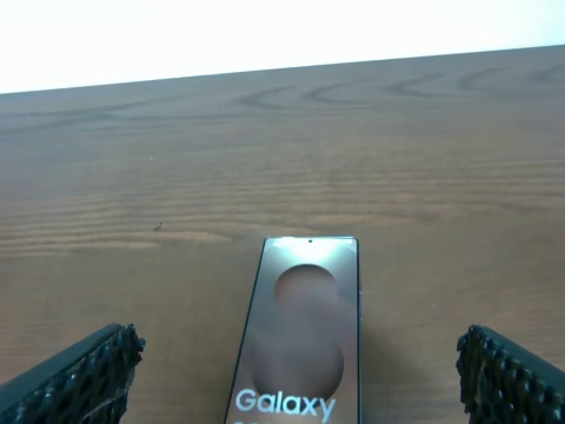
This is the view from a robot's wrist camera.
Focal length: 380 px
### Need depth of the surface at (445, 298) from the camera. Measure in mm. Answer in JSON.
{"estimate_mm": 265}

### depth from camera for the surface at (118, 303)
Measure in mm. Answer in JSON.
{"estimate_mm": 290}

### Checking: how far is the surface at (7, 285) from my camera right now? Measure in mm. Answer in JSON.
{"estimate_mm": 313}

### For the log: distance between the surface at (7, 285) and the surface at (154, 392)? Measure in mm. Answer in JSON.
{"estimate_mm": 168}

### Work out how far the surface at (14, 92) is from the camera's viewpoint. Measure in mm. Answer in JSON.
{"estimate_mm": 596}

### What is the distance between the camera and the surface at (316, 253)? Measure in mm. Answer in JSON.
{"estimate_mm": 293}

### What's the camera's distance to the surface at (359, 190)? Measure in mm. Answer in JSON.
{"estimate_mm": 360}

